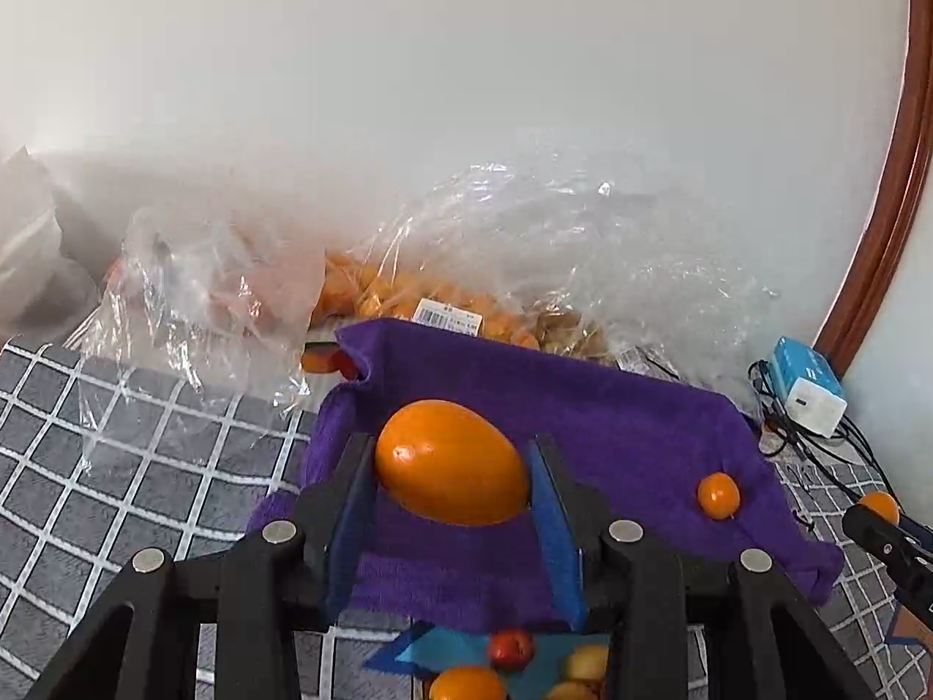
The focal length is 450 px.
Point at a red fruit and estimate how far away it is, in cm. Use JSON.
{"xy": [511, 649], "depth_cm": 16.9}
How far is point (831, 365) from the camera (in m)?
0.537
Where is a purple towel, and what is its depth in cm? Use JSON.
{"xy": [605, 409], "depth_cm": 35.8}
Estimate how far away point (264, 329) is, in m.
0.287
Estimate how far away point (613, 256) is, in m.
0.433
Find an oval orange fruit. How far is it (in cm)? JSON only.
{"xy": [451, 462], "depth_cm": 10.2}
